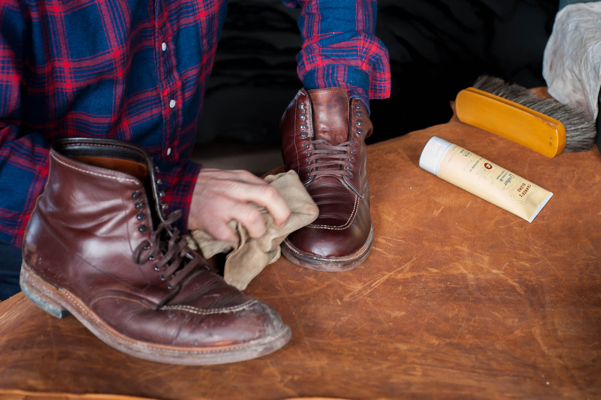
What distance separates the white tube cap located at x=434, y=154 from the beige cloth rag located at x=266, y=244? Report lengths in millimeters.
320
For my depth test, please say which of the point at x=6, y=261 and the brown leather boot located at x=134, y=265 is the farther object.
point at x=6, y=261
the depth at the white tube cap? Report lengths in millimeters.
982
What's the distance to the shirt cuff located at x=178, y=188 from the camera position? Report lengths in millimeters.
782
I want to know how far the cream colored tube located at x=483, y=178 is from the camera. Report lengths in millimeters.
941
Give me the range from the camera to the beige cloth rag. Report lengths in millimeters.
781
